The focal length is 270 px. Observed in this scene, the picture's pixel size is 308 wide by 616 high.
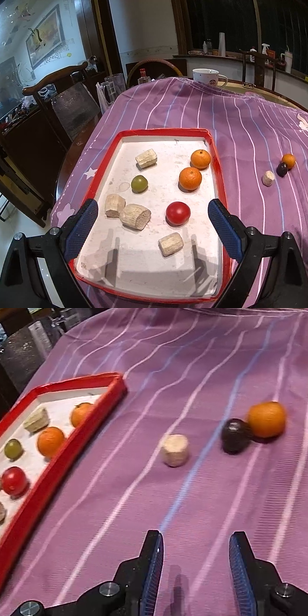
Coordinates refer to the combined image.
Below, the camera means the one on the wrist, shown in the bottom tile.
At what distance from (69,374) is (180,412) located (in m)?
0.281

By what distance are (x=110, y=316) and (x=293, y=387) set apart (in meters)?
0.422

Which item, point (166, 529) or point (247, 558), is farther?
point (166, 529)

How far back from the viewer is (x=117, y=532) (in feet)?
0.641

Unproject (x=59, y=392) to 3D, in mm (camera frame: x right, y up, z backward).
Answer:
(-158, 112, -410)

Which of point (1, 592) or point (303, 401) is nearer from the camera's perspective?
point (1, 592)

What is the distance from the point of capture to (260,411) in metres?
0.202

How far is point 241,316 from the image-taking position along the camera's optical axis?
0.448m

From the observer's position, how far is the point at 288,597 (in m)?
0.067

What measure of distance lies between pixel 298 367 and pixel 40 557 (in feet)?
1.027

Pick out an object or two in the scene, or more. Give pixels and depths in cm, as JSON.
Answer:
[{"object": "dark plum", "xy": [235, 435], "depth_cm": 20.6}, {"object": "beige chunk", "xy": [175, 450], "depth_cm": 21.8}]

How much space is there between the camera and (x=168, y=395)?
0.973ft

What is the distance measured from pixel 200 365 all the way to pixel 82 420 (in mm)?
174

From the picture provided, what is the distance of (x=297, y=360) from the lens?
10.36 inches

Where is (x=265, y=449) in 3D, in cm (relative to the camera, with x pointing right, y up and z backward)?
(9.0, 1.1, -20.4)

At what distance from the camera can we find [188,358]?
0.368m

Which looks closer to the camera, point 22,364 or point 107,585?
point 107,585

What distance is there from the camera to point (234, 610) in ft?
0.423
